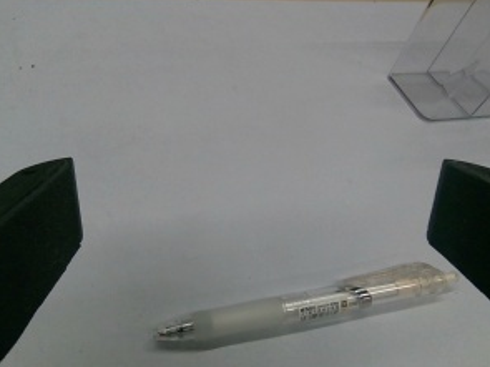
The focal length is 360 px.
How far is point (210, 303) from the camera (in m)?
0.165
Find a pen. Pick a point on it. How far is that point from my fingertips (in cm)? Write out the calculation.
Where the fingertips would meet: at (263, 174), depth ~ 11.2 cm
Pen: at (286, 313), depth ~ 15.7 cm
Ahead = object depth - fingertip depth = 15.7 - 11.2 = 4.5 cm
Right of the fingertips ~ 1.4 cm
Down from the fingertips ~ 6.1 cm
Total distance = sqrt(ahead**2 + right**2 + down**2) = sqrt(4.5**2 + 1.4**2 + 6.1**2) = 7.7 cm
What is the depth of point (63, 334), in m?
0.147
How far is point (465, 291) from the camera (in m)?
0.188
